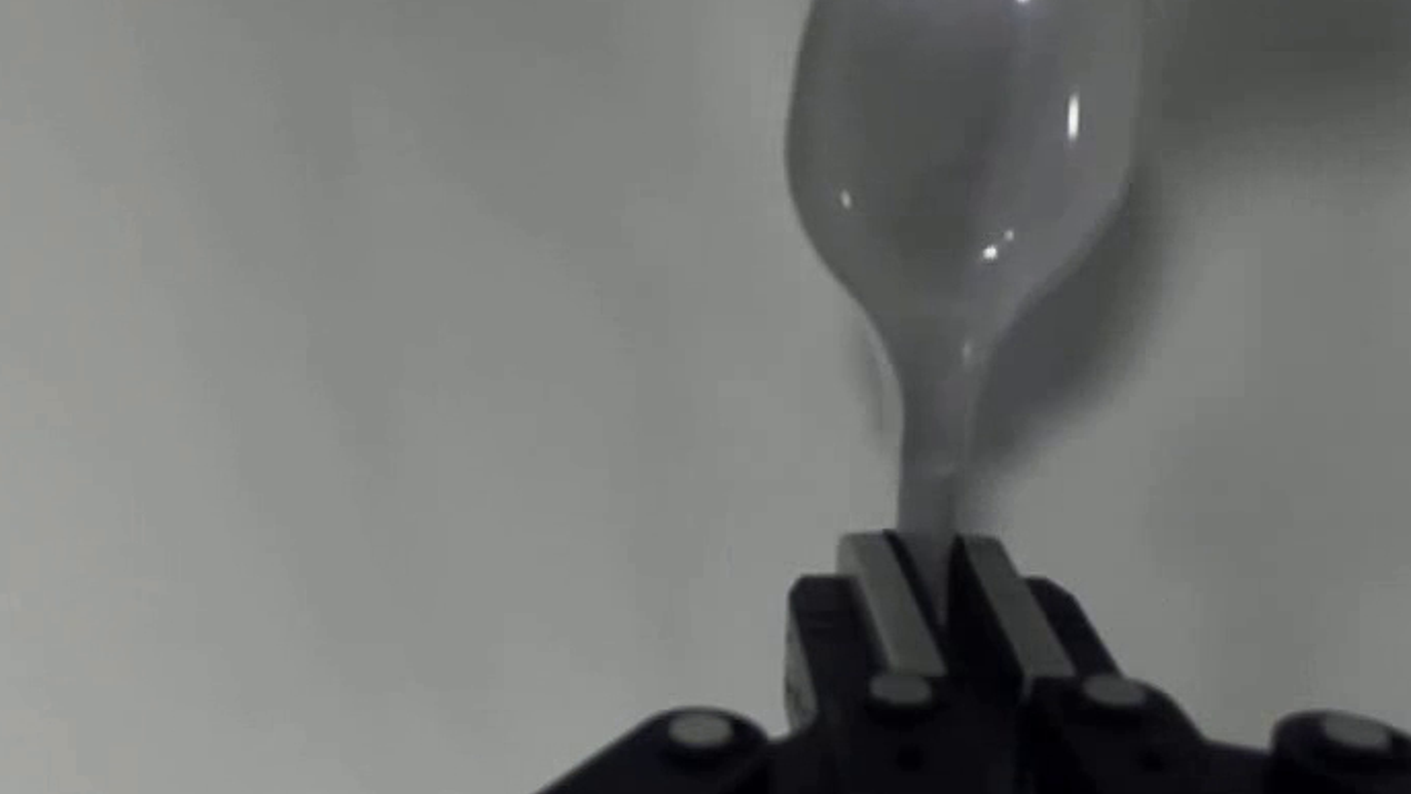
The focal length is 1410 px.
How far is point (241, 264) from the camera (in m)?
0.188
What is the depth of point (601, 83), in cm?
17.5
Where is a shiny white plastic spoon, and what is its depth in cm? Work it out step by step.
Position in the image: (965, 99)
Edge pixels: (788, 176), (1110, 222)
Apparent span = sqrt((1110 - 788)^2 + (222 - 176)^2) = 325 px
Physical span: about 3.7 cm
Distance = focal length * physical span / apparent span = 1410 * 3.7 / 325 = 16.1 cm
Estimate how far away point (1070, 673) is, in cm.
13.3
